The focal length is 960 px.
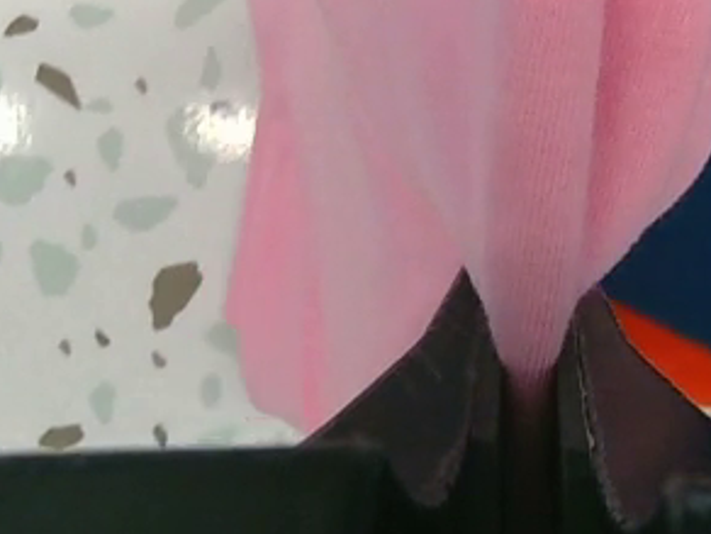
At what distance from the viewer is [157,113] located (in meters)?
0.338

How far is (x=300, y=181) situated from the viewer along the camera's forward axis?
31.6 centimetres

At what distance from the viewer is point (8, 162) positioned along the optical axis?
33.9cm

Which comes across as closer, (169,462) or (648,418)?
(169,462)

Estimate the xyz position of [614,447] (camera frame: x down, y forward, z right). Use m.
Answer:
(0.014, 0.075, 0.020)

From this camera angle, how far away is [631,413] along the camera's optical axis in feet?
0.272

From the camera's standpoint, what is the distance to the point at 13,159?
13.32 inches

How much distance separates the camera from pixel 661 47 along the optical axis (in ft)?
0.328

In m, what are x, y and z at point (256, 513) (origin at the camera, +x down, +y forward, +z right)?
(0.008, 0.034, -0.003)

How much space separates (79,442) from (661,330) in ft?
0.654

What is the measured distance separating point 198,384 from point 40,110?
4.16 inches

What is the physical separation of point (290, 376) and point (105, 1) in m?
0.139

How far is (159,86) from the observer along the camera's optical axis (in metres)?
0.336

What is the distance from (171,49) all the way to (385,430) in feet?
0.899

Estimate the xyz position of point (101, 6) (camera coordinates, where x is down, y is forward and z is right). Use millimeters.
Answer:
(-87, 332, -84)

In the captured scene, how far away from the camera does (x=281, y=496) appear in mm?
35

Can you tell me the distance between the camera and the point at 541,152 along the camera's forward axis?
0.096 meters

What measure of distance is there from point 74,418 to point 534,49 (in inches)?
11.44

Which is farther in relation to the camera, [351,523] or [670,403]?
[670,403]

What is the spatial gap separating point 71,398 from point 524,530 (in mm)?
275
